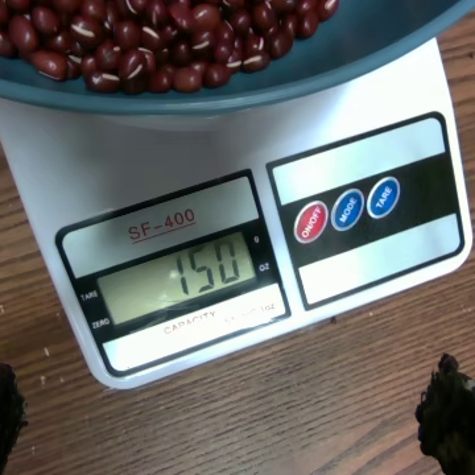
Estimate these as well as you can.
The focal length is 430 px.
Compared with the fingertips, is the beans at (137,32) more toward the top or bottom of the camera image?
The beans at (137,32) is closer to the top edge than the fingertips.

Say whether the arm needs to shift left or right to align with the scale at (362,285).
Horizontally, the scale at (362,285) is offset from the gripper to the right.

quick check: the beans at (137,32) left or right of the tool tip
Horizontally, the beans at (137,32) is offset from the gripper to the left.

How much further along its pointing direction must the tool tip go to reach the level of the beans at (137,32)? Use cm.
Only counting the approach direction, the beans at (137,32) is forward of the fingertip plane by 4.2cm.

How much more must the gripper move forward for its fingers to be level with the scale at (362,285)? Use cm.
The approach depth from the fingertips to the scale at (362,285) is about 6.6cm.

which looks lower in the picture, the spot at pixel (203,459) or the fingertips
In the picture, the spot at pixel (203,459) appears lower than the fingertips.

